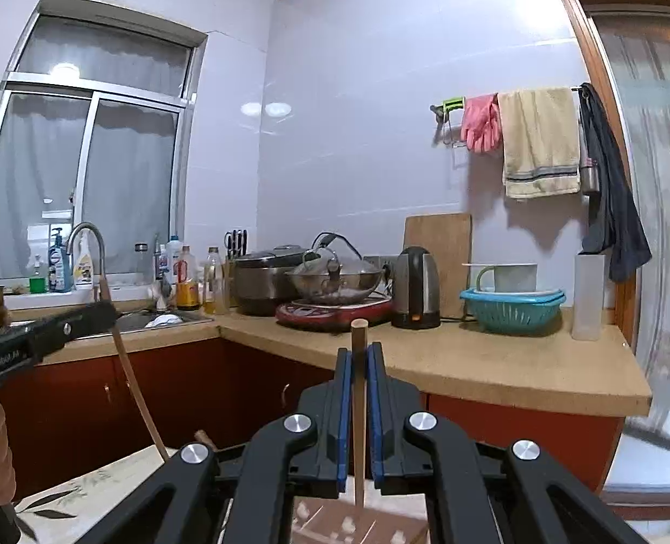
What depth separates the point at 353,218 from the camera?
1381mm

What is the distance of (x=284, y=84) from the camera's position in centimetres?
168.1

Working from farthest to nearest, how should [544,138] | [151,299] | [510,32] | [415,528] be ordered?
[151,299] → [510,32] → [544,138] → [415,528]

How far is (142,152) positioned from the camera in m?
1.48

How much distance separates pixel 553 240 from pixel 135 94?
77.40 inches

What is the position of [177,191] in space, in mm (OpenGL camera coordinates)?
(-822, 414, -1559)

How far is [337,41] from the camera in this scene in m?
1.41

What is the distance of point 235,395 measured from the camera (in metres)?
1.02

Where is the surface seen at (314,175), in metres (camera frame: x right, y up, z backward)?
(-0.098, 0.454, -1.523)

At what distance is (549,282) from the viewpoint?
0.89m

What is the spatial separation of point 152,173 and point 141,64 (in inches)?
27.01

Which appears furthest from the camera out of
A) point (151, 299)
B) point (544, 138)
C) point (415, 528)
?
point (151, 299)

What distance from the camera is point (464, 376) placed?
0.52 m

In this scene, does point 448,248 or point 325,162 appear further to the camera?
point 325,162

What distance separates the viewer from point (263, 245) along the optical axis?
1.78 metres

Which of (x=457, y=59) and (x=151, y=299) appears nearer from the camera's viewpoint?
(x=457, y=59)

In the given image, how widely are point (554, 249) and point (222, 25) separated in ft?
6.90

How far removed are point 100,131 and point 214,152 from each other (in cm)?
65.9

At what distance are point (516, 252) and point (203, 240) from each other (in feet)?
4.61

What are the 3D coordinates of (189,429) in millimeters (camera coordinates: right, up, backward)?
(-479, -504, -918)

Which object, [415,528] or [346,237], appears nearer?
[415,528]

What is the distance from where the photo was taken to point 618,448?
1.191 feet

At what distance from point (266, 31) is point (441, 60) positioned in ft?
4.55
